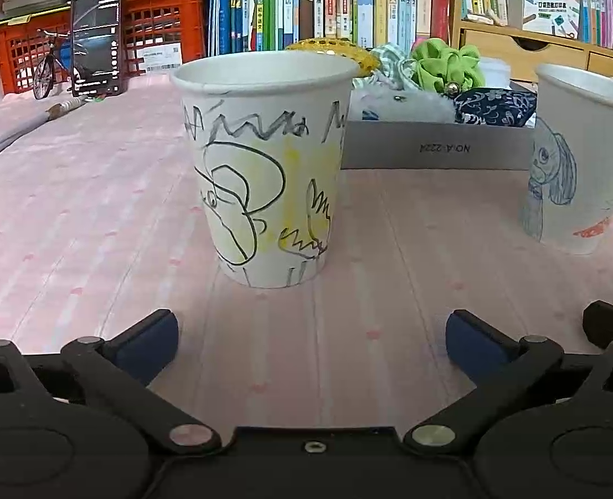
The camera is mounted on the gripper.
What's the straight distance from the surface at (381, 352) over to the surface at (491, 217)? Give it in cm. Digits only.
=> 12.3
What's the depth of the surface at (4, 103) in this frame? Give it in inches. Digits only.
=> 20.4
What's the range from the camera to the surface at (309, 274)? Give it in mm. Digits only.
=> 186
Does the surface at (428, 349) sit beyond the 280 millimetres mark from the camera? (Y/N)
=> N
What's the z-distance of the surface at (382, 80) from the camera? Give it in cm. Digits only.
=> 33.4
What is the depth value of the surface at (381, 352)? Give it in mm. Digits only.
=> 152
